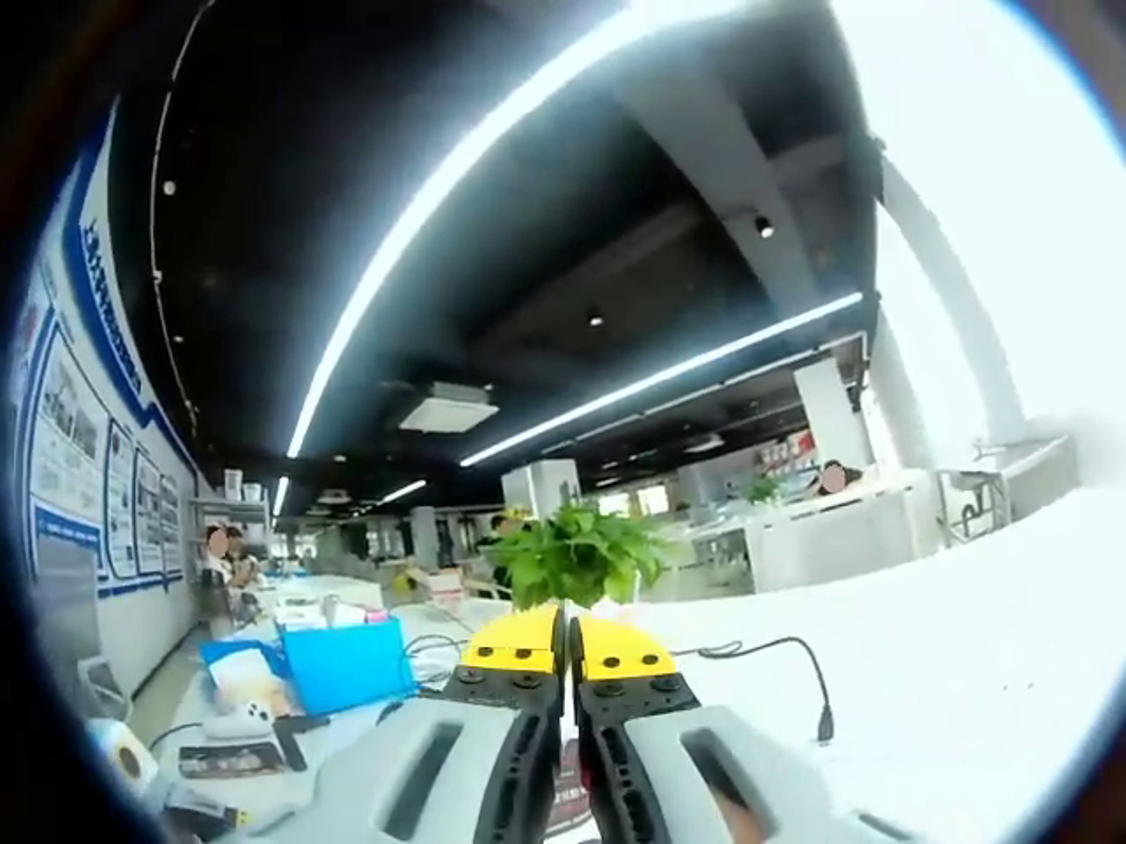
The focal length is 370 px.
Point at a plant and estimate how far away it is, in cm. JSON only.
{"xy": [581, 554], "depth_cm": 68.5}
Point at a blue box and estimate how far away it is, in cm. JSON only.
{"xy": [342, 667], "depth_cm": 40.8}
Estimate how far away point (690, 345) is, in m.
3.747
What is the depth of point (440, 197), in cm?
145.9
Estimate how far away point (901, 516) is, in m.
0.650
